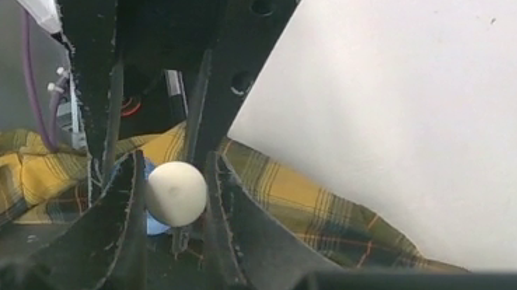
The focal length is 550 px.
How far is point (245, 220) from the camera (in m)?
0.097
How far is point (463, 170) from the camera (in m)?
0.454
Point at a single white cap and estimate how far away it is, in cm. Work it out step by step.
Position in the image: (180, 196)
Endpoints: (176, 161), (176, 226)
Span in pixels = 226 - 161 = 65 px
Real span ≈ 1.5 cm
Depth = focal length · real span / span in pixels = 550 · 1.5 / 65 = 12.7 cm
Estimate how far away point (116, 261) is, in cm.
7.8
